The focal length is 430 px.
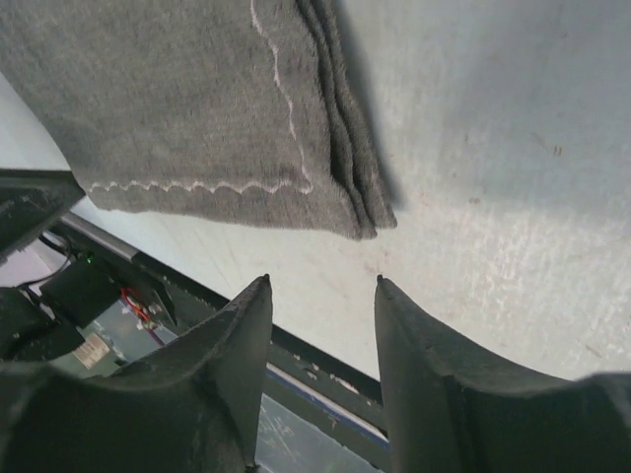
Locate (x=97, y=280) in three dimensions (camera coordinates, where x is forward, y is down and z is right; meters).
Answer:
(0.447, 0.046, -0.228)

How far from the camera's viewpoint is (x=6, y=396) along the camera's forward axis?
3.2 centimetres

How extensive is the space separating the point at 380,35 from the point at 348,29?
11 millimetres

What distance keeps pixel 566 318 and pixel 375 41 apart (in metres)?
0.12

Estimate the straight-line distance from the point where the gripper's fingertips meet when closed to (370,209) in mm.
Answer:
39

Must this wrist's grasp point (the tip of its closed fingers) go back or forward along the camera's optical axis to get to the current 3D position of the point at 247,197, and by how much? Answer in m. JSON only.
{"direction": "forward", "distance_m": 0.059}

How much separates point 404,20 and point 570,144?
5.9cm

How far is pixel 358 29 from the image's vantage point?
0.436 ft

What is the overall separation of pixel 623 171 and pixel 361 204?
0.09 metres

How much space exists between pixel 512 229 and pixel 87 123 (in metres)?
0.25

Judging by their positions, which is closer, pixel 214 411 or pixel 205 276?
pixel 214 411

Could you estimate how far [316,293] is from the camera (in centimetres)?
25.3

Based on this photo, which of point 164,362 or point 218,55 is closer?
point 164,362

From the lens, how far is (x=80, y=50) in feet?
0.74

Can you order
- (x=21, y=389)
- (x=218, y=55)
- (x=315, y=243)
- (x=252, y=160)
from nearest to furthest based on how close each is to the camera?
(x=21, y=389), (x=218, y=55), (x=252, y=160), (x=315, y=243)

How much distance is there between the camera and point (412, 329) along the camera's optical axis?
0.310 ft

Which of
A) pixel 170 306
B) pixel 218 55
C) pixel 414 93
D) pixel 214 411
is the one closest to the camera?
pixel 214 411

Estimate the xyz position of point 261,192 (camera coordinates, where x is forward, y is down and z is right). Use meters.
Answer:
(0.201, -0.021, -0.025)

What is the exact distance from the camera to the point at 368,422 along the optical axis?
12.94 inches

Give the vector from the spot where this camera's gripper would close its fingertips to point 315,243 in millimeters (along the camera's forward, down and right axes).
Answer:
(72, -13, -2)

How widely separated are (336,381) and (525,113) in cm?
24.6

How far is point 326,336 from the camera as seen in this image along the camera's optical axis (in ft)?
0.93

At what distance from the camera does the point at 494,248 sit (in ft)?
0.51

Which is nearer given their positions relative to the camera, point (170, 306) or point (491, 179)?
point (491, 179)

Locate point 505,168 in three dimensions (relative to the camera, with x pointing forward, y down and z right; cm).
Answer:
(13.3, -2.1, 6.0)

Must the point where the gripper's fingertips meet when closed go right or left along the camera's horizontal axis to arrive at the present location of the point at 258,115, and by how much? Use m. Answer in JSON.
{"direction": "left", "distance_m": 0.026}

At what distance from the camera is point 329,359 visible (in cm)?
30.5
